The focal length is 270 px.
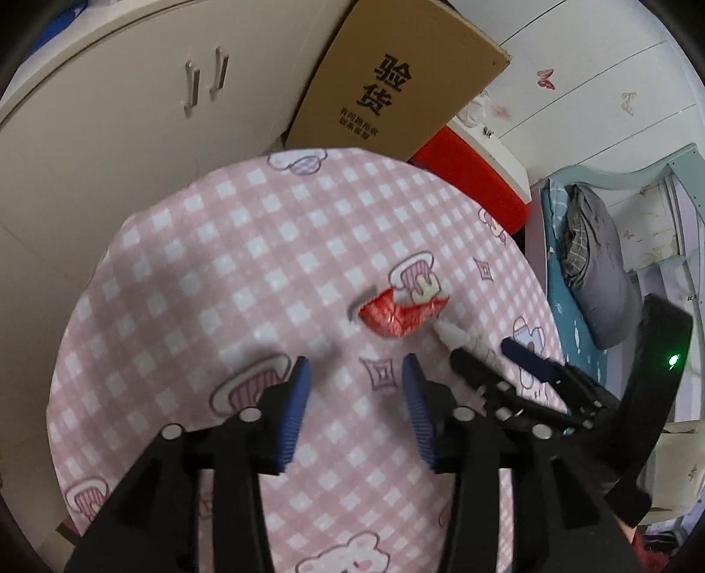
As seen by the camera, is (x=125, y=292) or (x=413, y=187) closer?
(x=125, y=292)

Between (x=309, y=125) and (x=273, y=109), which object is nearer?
(x=273, y=109)

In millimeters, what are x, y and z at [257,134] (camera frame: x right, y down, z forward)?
(-320, -524, 732)

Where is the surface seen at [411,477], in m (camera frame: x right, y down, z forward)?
(0.042, 0.136, 0.166)

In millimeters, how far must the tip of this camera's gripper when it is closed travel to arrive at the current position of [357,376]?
42

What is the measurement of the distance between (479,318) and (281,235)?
187mm

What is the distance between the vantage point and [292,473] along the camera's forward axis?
134 millimetres

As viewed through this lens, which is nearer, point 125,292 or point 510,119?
point 125,292

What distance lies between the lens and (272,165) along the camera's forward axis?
0.178m

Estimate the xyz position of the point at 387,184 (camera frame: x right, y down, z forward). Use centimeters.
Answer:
(2.8, -9.6, 22.3)

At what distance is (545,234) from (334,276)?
139.3 centimetres

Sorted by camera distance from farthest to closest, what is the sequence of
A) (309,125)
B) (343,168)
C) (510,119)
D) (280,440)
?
(510,119), (309,125), (343,168), (280,440)

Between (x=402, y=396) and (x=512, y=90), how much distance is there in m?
1.560

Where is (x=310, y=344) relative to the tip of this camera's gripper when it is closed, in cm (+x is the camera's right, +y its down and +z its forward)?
(-2.7, -0.5, 3.0)

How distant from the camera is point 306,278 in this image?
0.558ft

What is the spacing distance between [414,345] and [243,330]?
0.392 feet

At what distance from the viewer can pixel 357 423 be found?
161 millimetres

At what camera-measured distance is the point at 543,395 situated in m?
0.269

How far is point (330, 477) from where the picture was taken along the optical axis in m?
0.143

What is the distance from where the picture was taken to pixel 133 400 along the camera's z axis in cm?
10.4

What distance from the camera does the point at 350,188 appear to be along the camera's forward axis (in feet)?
0.668

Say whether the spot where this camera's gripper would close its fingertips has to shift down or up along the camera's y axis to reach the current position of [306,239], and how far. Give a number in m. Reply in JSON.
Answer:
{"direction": "up", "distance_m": 0.071}

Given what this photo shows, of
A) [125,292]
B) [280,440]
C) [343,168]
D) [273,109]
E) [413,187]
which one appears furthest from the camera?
[273,109]

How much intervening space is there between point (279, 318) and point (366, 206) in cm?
11.1

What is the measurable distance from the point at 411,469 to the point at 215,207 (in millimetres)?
229

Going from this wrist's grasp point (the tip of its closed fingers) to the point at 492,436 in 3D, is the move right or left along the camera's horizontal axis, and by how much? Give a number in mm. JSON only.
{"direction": "right", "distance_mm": 39}

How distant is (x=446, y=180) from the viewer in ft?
4.089
